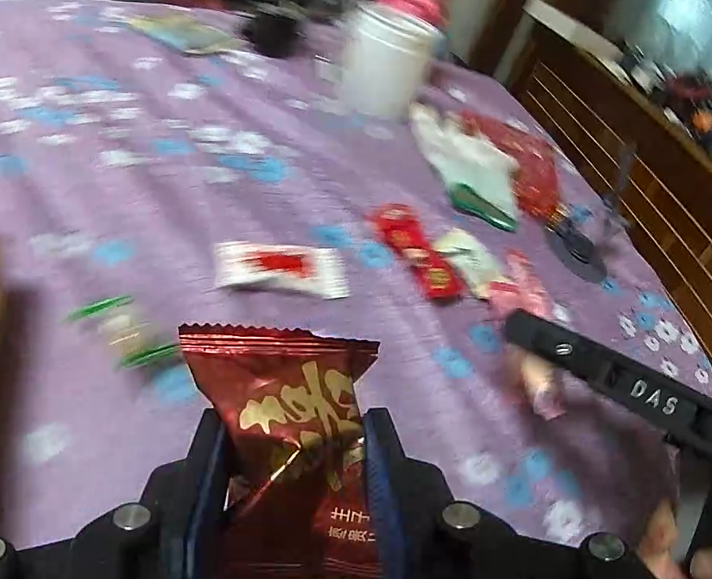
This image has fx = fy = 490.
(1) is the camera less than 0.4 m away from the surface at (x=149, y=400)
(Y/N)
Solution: Y
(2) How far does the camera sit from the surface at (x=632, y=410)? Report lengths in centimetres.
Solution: 16.8 cm
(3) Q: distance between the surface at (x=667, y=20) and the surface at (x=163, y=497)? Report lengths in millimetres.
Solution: 1623 mm
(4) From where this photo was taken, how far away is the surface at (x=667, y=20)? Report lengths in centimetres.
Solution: 107.1 cm
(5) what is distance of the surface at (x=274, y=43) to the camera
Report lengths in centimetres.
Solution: 51.5 cm
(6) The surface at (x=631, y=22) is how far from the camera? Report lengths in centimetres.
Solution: 119.0 cm
